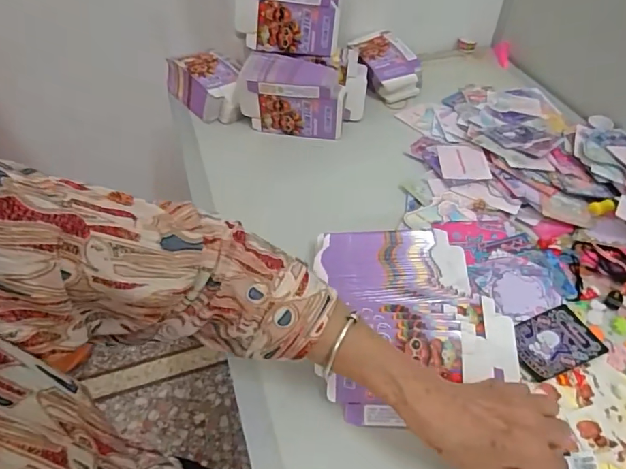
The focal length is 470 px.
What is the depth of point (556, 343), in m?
0.455
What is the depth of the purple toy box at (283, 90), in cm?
68.3
